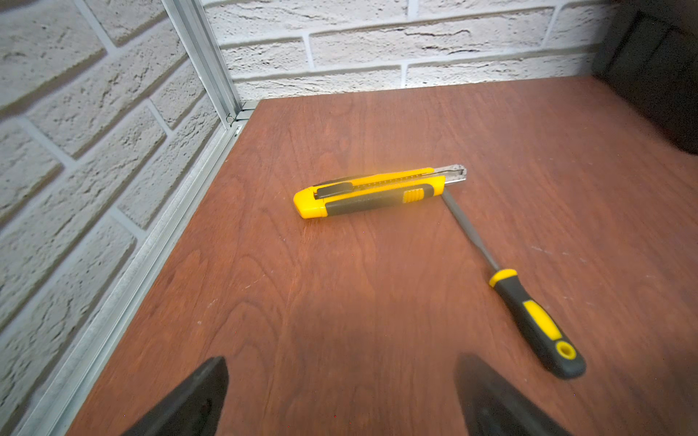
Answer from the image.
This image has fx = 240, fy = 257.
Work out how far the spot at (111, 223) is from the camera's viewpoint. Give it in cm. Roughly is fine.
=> Approx. 26 centimeters.
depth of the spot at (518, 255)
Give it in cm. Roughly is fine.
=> Approx. 18 centimeters.
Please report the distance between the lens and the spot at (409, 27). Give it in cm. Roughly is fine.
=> Approx. 33 centimeters.
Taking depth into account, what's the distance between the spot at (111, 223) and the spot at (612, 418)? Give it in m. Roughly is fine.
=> Approx. 0.42 meters.
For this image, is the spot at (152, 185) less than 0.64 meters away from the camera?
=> Yes.
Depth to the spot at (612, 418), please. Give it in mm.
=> Approx. 124 millimeters.
